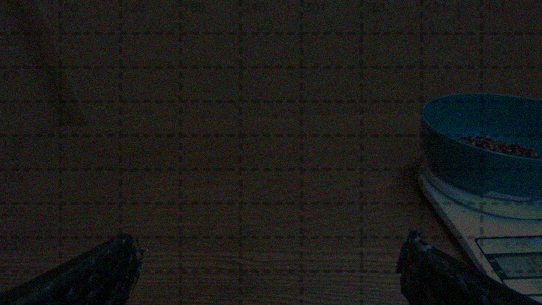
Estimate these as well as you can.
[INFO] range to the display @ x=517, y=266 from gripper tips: 27.1 cm.
